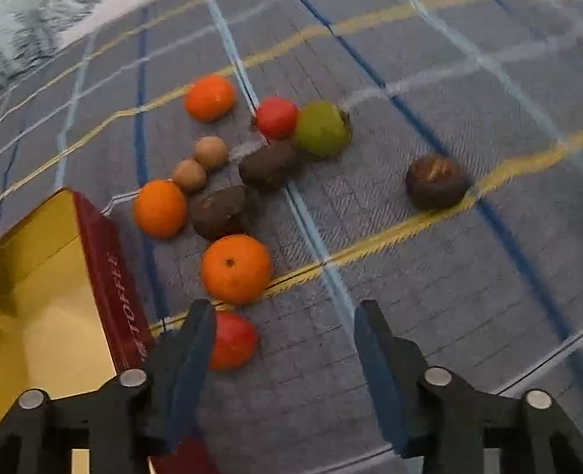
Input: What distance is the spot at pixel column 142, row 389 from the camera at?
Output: Approximately 7.1 centimeters.
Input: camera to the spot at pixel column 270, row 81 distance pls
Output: Approximately 28.9 centimeters.
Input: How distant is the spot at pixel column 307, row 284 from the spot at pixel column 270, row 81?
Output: Approximately 18.6 centimeters.
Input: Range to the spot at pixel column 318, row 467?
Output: Approximately 15.2 centimeters.
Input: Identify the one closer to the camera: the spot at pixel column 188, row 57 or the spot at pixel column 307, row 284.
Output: The spot at pixel column 307, row 284.
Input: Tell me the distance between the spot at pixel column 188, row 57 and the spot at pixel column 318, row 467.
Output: Approximately 38.6 centimeters.
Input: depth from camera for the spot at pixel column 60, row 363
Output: Approximately 20.6 centimeters.
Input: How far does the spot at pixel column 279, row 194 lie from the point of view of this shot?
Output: Approximately 23.1 centimeters.
